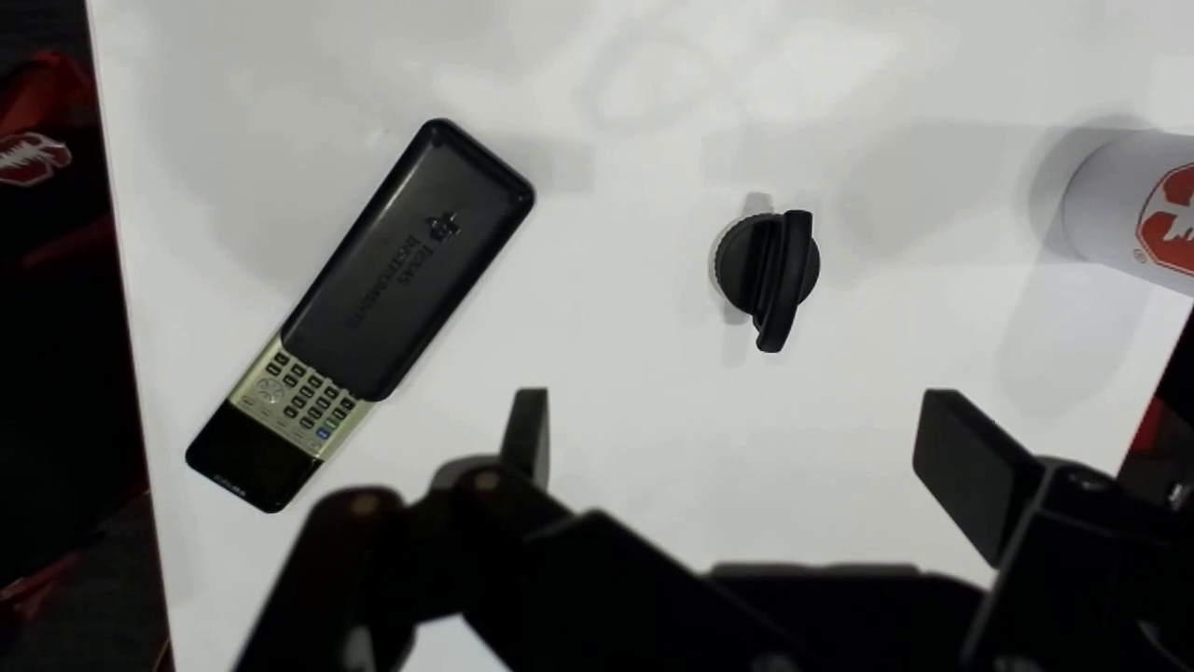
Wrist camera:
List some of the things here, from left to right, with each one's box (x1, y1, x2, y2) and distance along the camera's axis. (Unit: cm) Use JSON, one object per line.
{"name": "black graphing calculator", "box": [187, 119, 534, 512], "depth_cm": 44.5}
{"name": "black bottle cap", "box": [714, 211, 820, 353], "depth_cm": 45.2}
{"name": "white bottle", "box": [1062, 131, 1194, 296], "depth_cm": 42.2}

